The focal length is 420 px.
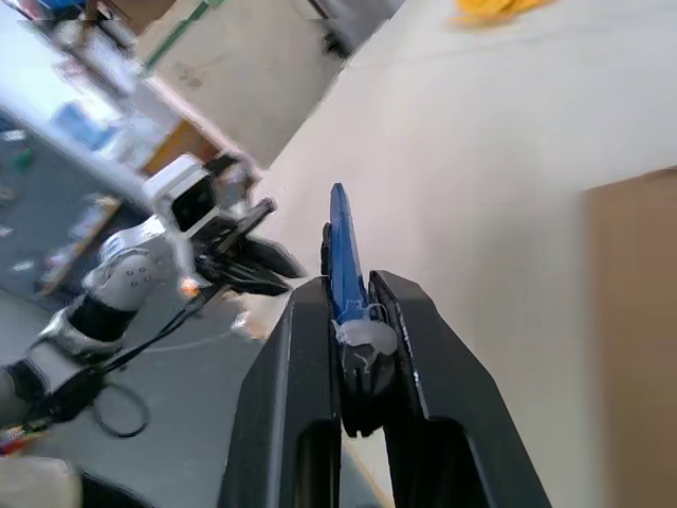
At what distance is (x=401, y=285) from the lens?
0.085 m

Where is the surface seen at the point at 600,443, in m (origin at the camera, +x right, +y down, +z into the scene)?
(0.123, 0.088, 0.188)

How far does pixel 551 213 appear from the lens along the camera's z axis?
11.03 inches

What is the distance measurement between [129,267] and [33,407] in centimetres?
13.9

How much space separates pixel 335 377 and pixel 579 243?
0.797 feet

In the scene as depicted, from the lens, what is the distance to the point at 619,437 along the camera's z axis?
0.604 feet

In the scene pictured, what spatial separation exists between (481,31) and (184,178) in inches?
16.07

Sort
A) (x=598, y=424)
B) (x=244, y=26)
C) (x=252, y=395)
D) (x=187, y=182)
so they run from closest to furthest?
(x=252, y=395)
(x=598, y=424)
(x=187, y=182)
(x=244, y=26)

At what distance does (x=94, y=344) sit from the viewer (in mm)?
383

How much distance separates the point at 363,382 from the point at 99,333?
0.395 m

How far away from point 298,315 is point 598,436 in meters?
0.190

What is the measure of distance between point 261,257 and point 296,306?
0.862 feet

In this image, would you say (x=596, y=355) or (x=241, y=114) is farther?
(x=241, y=114)

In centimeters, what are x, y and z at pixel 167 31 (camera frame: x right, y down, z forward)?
(-35.1, -47.0, 88.7)

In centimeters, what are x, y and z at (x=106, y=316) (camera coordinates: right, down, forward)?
(-20.9, 6.1, 38.5)

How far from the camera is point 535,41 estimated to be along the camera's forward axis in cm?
41.2

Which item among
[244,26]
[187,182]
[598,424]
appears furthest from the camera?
[244,26]

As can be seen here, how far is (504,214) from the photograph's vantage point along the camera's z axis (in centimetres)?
31.1

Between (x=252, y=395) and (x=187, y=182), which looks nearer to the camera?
(x=252, y=395)

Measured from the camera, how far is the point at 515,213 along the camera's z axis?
30.4cm

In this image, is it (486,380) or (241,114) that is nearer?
(486,380)

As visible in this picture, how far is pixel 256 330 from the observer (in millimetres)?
453

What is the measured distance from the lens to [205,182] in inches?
12.54
